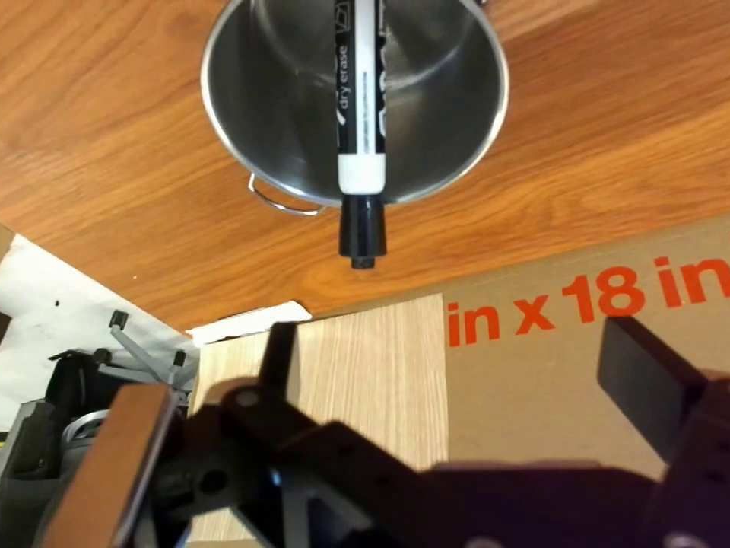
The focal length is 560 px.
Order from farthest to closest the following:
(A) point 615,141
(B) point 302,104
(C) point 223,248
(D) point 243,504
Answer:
(C) point 223,248
(A) point 615,141
(B) point 302,104
(D) point 243,504

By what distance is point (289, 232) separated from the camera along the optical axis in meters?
0.34

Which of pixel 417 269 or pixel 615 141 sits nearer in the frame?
pixel 615 141

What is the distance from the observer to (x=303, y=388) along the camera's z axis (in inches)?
15.67

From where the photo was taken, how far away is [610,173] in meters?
0.28

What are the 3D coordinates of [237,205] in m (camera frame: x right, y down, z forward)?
(-0.074, -0.040, 0.324)

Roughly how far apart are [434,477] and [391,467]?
10 mm

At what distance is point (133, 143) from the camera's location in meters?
0.29

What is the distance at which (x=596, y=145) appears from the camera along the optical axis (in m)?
0.27

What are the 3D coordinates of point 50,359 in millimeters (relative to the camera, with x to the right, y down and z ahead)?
(-1246, 339, 2187)

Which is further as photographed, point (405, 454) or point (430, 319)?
point (430, 319)

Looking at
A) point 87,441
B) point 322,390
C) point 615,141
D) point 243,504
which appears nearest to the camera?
point 243,504

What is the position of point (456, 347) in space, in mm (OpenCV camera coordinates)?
(57, 46, 348)

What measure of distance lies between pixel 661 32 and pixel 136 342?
2.05 metres

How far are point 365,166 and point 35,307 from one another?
2.03 m

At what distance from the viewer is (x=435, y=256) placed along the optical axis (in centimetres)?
34.5

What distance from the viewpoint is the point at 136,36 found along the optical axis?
241 millimetres

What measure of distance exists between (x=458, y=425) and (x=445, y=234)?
0.11 meters

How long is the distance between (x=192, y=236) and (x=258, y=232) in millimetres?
45

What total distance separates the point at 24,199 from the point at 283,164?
0.21 m

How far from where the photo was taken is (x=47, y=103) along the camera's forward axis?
275 millimetres

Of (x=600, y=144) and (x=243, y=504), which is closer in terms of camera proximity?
(x=243, y=504)

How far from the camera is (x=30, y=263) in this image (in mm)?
1621
